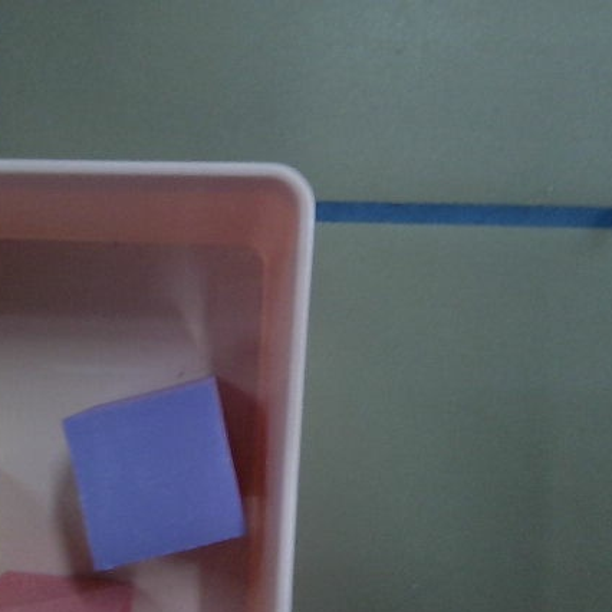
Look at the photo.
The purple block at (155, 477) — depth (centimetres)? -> approx. 25.9 cm
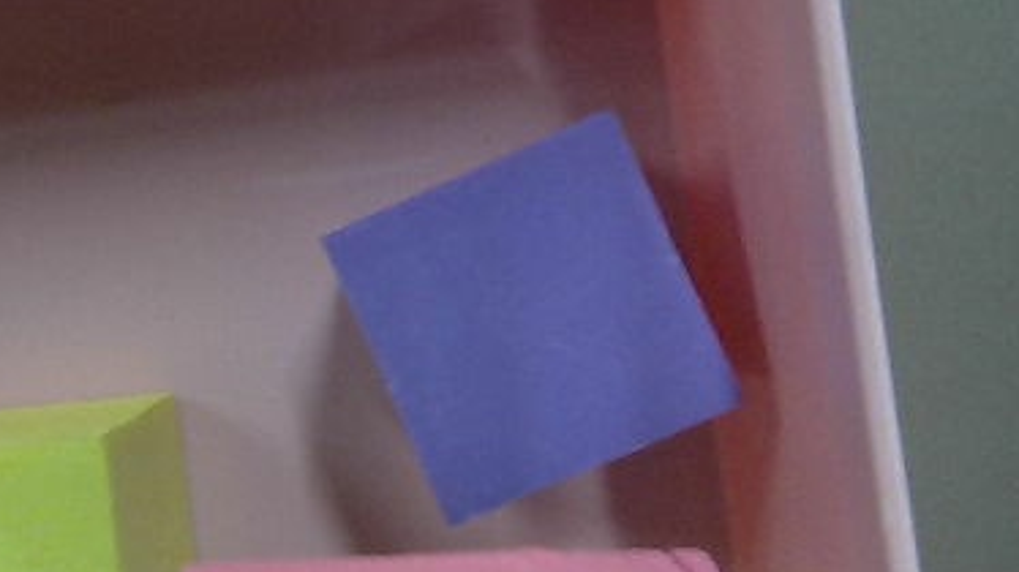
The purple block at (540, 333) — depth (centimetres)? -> approx. 23.8 cm
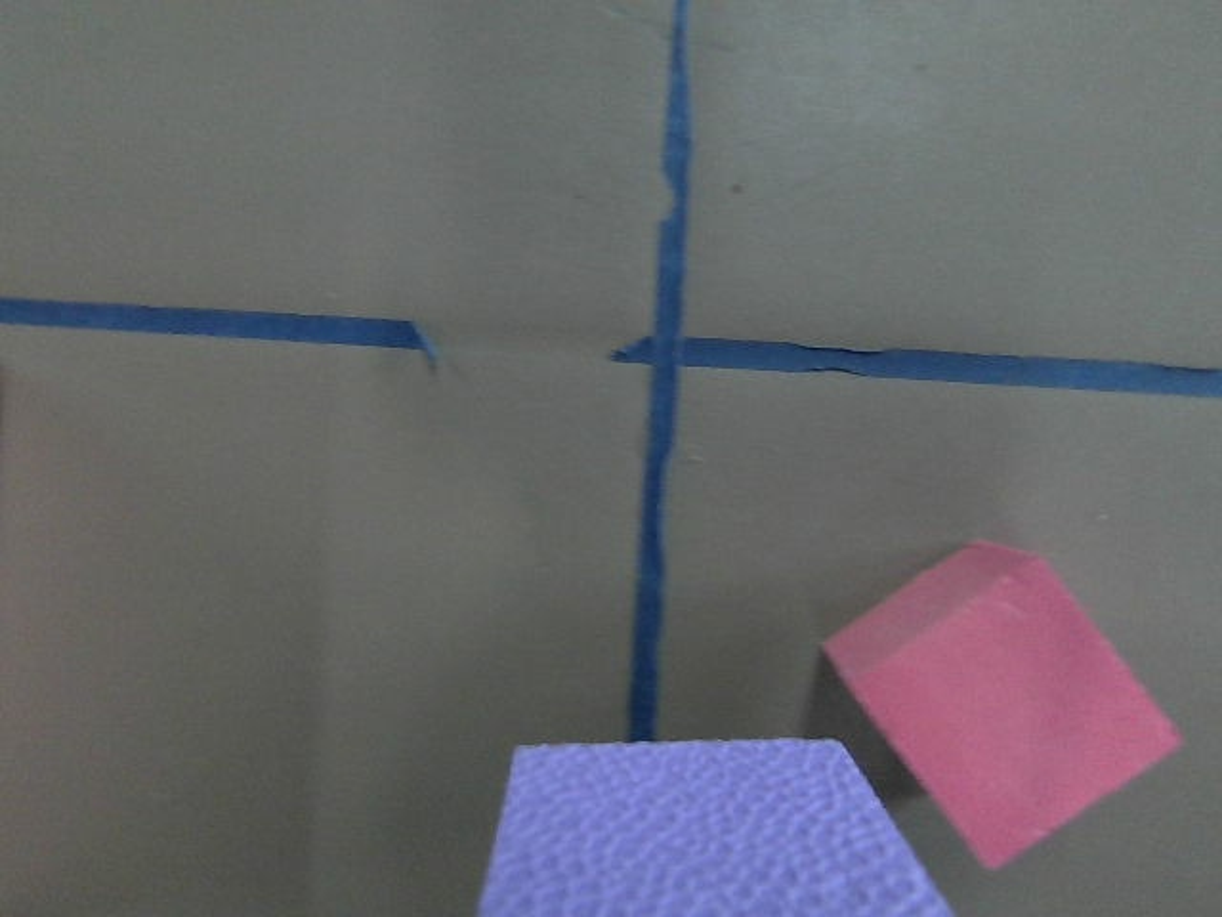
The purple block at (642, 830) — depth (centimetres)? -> approx. 12.7 cm
